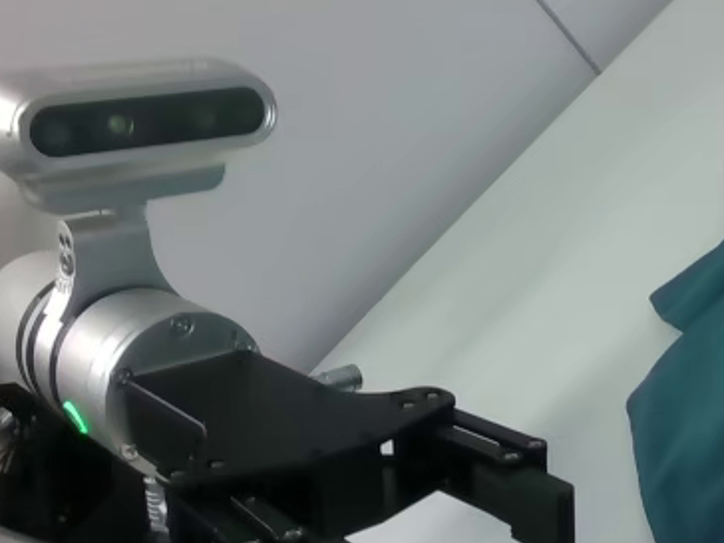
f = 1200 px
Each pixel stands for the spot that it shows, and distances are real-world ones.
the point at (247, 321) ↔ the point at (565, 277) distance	28.6 cm
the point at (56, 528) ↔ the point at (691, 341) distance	168.6 cm
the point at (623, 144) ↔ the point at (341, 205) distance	22.0 cm
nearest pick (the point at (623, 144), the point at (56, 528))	the point at (623, 144)
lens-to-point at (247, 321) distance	83.7 cm
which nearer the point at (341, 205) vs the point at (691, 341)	the point at (691, 341)
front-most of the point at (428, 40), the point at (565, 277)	the point at (565, 277)
